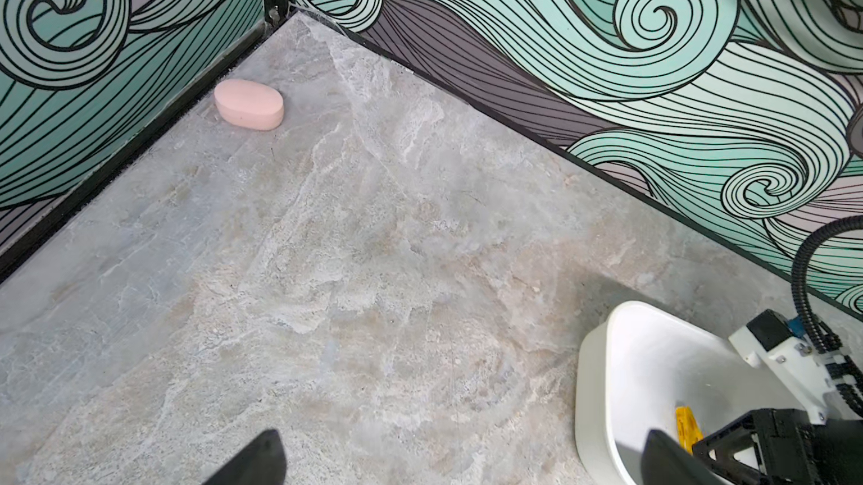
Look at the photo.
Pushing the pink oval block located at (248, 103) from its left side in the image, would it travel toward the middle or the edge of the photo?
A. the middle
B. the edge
A.
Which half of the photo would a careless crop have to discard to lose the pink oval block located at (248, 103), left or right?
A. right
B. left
B.
